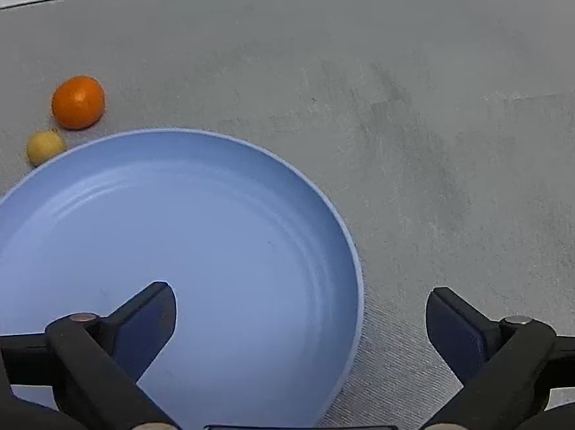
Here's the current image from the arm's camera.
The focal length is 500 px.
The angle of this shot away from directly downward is 37 deg.
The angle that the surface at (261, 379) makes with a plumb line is 80 deg.
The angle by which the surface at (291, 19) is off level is 0 deg.
